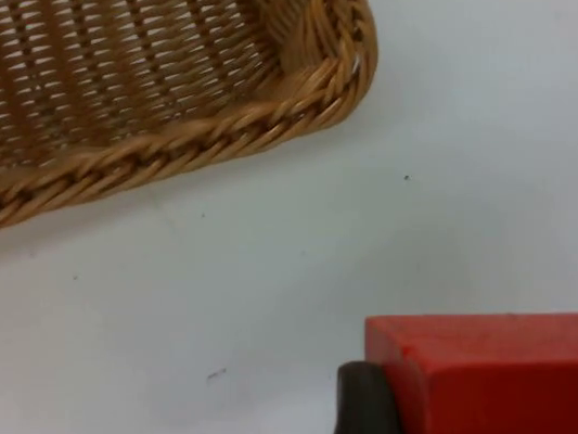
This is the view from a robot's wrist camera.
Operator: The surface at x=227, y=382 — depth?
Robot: Around 386 millimetres.
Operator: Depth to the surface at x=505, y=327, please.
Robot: About 112 millimetres from the camera.
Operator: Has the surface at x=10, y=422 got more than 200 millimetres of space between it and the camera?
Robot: Yes
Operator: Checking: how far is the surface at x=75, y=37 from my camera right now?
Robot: About 414 millimetres from the camera.
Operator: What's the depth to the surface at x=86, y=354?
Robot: Roughly 377 millimetres from the viewpoint.
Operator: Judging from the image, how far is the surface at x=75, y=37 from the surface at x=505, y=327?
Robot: roughly 370 millimetres
